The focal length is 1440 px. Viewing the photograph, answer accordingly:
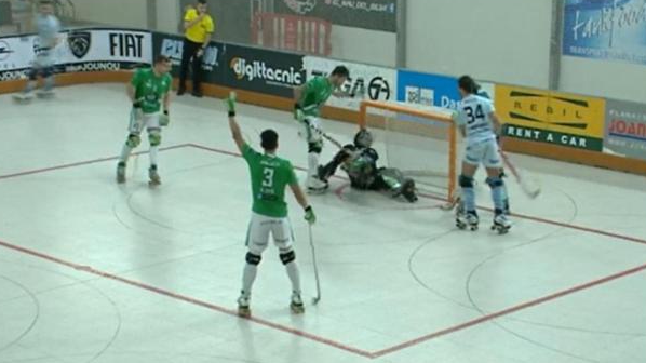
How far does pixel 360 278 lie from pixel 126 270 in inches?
102

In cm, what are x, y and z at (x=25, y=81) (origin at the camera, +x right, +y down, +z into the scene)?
(-575, -193, 2786)

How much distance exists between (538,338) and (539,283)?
1.93 metres

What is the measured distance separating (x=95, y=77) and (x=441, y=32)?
7014 mm

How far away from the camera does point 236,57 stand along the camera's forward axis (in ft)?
88.8

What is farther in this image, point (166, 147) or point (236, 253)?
point (166, 147)

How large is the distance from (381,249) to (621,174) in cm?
569

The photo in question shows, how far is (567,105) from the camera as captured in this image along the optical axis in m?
22.0

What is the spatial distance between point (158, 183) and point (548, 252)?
6042 mm

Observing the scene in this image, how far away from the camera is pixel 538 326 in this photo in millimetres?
14194

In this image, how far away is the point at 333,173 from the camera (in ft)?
65.6

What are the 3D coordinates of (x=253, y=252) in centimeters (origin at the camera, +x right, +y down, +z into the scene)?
(-68, 69, 1407)

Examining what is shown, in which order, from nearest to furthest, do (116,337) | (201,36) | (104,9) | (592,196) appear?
(116,337)
(592,196)
(201,36)
(104,9)

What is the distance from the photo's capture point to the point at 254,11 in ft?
103

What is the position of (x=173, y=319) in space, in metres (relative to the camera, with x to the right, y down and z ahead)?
(-1.49, 1.37, 14.34)

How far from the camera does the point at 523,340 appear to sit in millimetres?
13771

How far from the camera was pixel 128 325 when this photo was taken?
556 inches

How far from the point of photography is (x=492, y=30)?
26.9 metres

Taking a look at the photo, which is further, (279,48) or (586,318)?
(279,48)

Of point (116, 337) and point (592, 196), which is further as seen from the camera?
point (592, 196)

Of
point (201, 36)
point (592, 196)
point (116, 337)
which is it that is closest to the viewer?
point (116, 337)

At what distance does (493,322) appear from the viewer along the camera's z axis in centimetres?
1433

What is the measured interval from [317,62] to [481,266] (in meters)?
9.71
